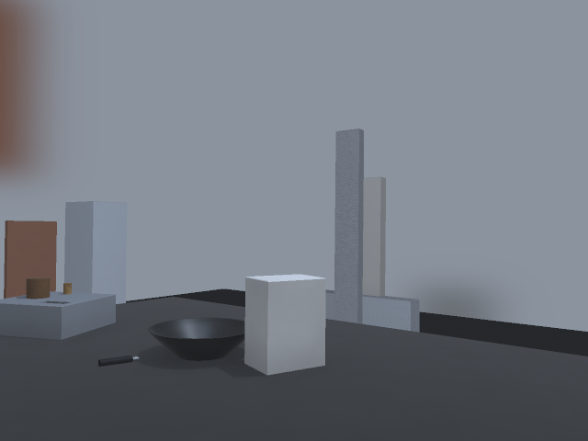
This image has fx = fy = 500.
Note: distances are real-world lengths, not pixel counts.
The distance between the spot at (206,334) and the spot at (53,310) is 21 cm.
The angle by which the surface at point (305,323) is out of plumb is 0 deg.
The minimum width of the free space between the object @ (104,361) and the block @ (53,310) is 15 cm.
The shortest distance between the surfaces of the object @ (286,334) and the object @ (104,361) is 12 cm.
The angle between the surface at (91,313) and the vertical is 0 deg.
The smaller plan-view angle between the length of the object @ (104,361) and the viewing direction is 56 deg.
